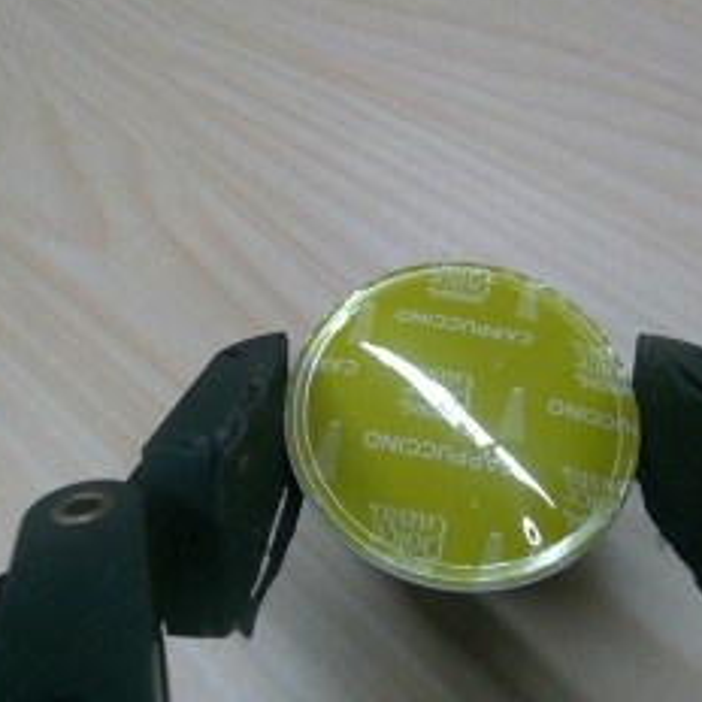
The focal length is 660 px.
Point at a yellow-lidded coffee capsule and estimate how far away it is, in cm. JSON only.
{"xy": [461, 410], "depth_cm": 9.0}
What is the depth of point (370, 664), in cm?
11.7
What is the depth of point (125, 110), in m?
0.198
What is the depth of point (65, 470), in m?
0.141
